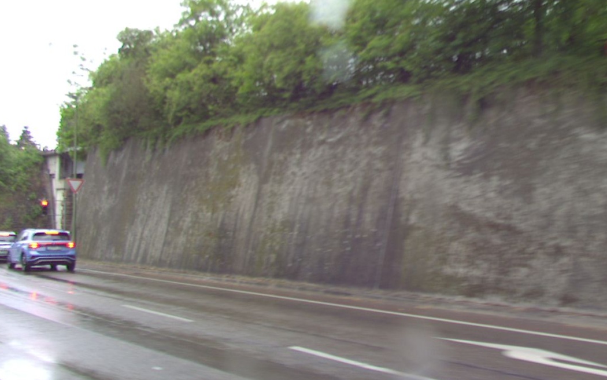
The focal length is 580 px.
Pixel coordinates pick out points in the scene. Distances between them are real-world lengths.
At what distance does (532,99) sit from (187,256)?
13.6m

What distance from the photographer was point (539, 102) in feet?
34.4

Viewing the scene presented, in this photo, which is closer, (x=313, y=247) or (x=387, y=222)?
(x=387, y=222)

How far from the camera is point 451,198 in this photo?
1158 centimetres

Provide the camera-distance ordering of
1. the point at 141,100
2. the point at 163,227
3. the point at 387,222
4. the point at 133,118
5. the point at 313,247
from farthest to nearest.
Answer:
the point at 133,118 → the point at 141,100 → the point at 163,227 → the point at 313,247 → the point at 387,222

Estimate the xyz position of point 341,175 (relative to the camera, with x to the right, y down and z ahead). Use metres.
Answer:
(1.01, -0.34, 14.89)

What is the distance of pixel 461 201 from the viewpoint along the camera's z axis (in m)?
11.4

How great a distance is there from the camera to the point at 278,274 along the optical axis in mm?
15898

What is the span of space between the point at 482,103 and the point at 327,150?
5121 mm

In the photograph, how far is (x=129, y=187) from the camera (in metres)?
26.9

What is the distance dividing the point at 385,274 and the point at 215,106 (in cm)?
1089

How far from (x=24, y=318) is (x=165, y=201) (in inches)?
509

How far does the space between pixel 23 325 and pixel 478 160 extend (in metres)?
8.43

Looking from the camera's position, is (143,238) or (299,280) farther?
(143,238)

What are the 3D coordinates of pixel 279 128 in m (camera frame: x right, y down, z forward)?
(-0.66, -1.77, 17.85)

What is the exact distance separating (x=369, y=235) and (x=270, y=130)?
6209 millimetres

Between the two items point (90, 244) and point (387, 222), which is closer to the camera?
point (387, 222)

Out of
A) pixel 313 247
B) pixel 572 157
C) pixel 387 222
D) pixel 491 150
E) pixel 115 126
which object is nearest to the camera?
pixel 572 157

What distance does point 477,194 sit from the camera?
11055 mm

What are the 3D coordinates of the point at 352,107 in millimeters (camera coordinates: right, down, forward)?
(1317, -2100, 15253)

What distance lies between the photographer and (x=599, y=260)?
28.5 feet

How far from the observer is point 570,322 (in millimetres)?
8385

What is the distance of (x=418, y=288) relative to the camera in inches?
459
